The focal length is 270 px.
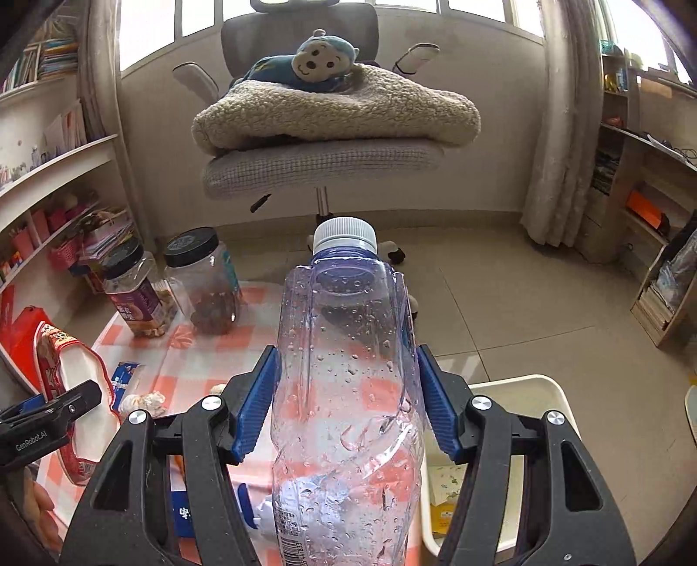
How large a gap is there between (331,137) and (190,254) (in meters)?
0.292

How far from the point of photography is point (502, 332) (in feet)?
2.324

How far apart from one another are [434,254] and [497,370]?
0.575 metres

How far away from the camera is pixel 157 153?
95.5 centimetres

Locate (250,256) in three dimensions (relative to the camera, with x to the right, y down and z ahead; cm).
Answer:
(-43.9, -12.8, 115.0)

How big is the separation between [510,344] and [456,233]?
0.676 metres

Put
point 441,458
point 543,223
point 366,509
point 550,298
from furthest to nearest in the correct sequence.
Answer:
1. point 543,223
2. point 550,298
3. point 441,458
4. point 366,509

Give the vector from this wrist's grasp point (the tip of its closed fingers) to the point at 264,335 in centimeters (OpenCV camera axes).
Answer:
(-13.3, 4.4, 27.7)

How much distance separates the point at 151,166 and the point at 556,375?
1.839 meters

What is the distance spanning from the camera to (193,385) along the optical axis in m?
0.329

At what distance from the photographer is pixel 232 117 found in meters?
0.351

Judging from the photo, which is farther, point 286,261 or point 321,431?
point 286,261

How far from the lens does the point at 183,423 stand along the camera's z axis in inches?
2.42

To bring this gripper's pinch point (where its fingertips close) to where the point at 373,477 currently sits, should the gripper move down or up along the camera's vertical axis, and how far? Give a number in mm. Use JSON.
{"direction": "down", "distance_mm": 24}

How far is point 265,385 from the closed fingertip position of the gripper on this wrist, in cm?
4.8

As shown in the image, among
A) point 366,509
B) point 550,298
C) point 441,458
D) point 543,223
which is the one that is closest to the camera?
point 366,509

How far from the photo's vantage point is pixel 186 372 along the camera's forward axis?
13.52 inches

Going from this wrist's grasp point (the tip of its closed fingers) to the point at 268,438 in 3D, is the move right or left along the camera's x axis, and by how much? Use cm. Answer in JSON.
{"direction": "left", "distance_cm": 9.6}

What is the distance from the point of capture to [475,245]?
3.631ft

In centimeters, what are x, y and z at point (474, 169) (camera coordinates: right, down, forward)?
(60.1, -55.0, 110.1)

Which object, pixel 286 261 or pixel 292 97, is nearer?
pixel 292 97

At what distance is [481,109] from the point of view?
0.918 m

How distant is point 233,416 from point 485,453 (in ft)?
0.242

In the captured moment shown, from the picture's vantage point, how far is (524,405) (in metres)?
0.310

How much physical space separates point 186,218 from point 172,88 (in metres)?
0.695

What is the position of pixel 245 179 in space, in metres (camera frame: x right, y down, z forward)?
(-0.163, -0.165, 0.378)

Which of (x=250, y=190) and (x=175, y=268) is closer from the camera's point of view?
(x=175, y=268)
